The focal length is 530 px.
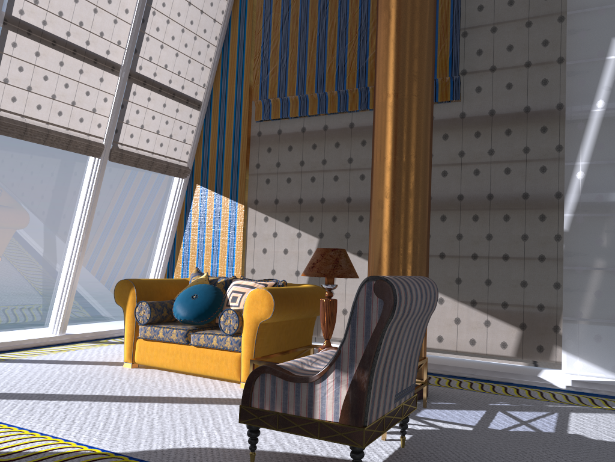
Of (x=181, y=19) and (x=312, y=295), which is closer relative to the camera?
(x=312, y=295)

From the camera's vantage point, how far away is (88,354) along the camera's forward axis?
18.3 ft

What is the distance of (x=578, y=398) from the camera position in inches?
175

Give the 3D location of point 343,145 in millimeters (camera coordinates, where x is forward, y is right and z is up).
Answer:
(6450, 301, 1105)

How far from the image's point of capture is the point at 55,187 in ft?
89.7

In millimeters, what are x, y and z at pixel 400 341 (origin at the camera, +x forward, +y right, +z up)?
(2611, 402, -512)

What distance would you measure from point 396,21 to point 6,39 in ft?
11.7

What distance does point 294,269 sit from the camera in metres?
6.64

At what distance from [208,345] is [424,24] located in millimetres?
3180

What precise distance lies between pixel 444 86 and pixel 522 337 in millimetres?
2795

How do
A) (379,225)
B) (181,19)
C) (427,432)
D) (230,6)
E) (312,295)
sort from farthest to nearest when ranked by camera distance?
(230,6) > (181,19) > (312,295) > (379,225) > (427,432)

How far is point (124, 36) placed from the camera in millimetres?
5985

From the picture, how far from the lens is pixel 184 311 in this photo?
4.70m

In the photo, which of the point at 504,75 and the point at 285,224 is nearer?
the point at 504,75

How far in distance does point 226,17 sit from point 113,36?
6.18 feet

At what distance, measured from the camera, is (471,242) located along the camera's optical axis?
5.69 metres

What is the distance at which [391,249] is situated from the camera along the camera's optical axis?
13.7 feet

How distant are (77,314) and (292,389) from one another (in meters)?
29.4

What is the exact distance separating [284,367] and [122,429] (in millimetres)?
1231

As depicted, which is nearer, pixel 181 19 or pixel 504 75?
pixel 504 75

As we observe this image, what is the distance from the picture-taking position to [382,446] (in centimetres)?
304

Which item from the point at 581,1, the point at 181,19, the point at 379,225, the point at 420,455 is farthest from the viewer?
the point at 181,19

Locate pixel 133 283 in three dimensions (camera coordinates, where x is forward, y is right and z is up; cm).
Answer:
(499, -174, -44)
